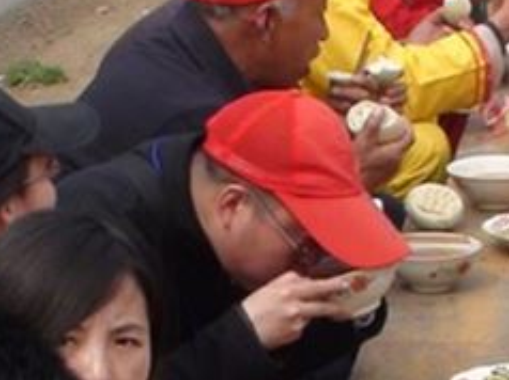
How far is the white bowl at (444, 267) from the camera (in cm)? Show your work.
Opposite edges: (397, 286), (478, 239)
Real size ~ 19.1 cm
Size in pixels = sqrt((478 - 397)**2 + (286 - 239)**2) = 94 px
Focal length ~ 2330 px
Depth = focal length * real size / size in pixels = 2330 * 19.1 / 94 = 473.4 cm
